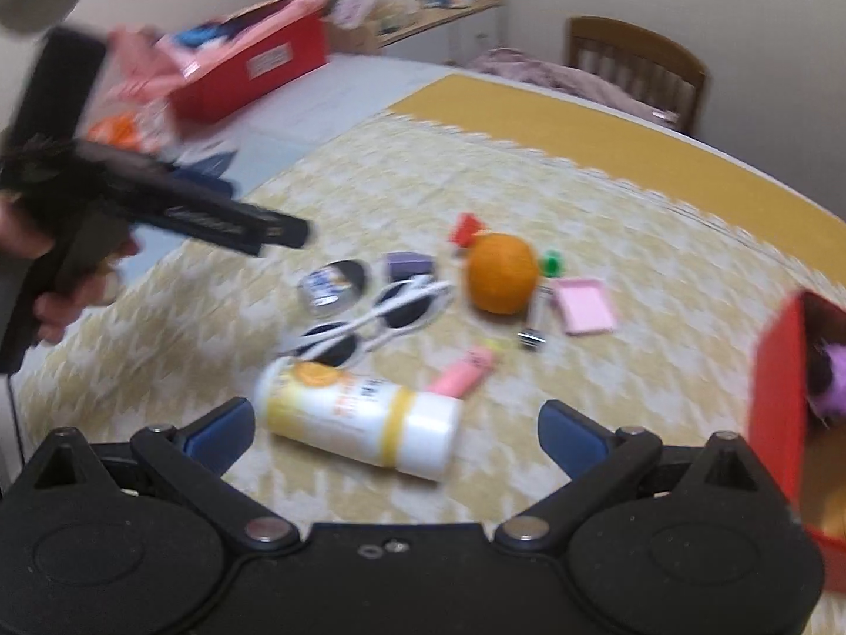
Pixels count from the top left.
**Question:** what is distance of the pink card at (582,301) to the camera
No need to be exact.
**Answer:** The distance between the camera and the pink card at (582,301) comes out to 12 inches.

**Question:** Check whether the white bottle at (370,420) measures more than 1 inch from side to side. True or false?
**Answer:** true

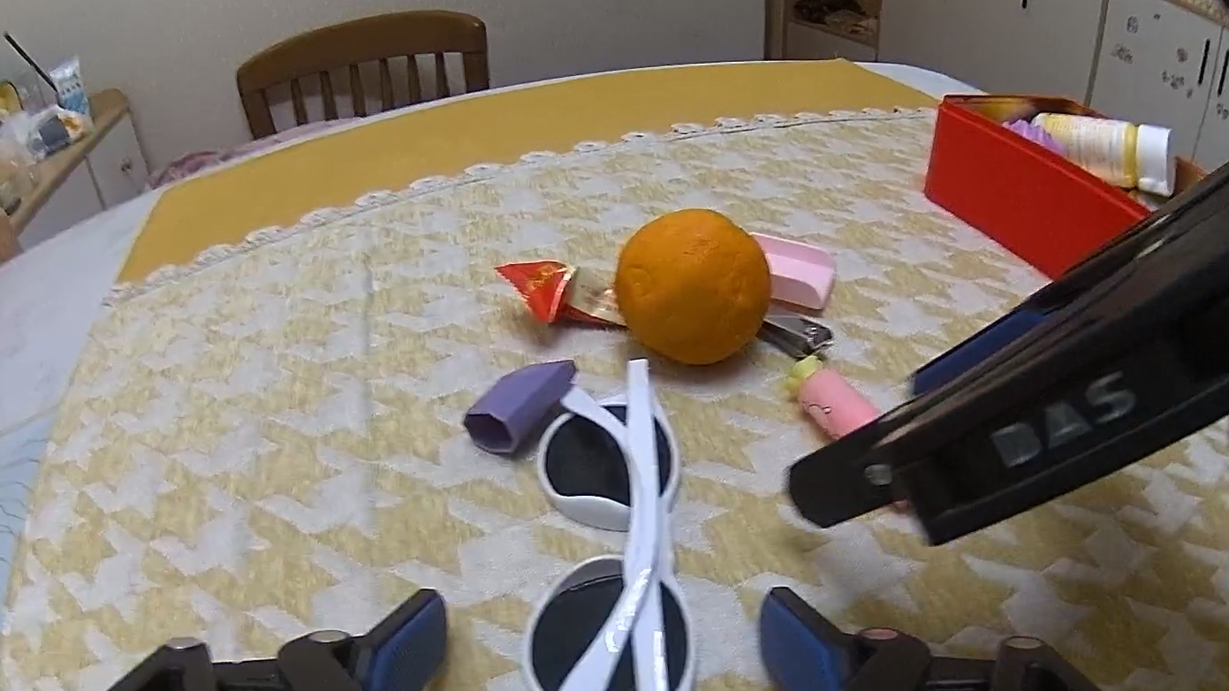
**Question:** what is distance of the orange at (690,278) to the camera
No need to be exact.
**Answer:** The distance between the camera and the orange at (690,278) comes out to 8 inches.

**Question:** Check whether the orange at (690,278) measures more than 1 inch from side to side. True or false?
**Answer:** true

